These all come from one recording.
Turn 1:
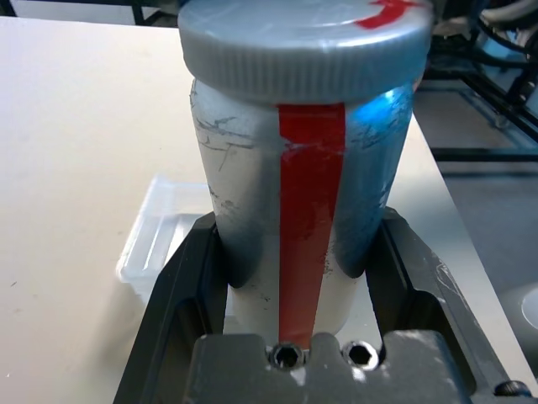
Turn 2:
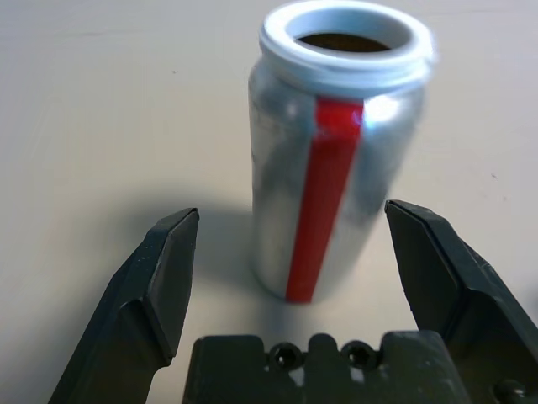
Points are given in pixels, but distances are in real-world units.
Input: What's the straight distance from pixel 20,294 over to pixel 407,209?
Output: 16.0 cm
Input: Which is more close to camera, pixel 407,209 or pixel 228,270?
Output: pixel 407,209
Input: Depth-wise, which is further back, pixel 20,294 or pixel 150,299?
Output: pixel 20,294
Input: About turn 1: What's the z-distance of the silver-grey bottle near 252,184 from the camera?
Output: 8.1 cm
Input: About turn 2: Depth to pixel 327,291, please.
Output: 14.8 cm
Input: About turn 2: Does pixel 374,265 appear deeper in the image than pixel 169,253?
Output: yes
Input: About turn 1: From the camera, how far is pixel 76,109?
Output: 38.9 cm
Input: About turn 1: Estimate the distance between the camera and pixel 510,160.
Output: 147.1 cm
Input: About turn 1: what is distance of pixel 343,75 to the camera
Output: 6.3 cm
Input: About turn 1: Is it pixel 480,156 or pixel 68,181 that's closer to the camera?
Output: pixel 68,181
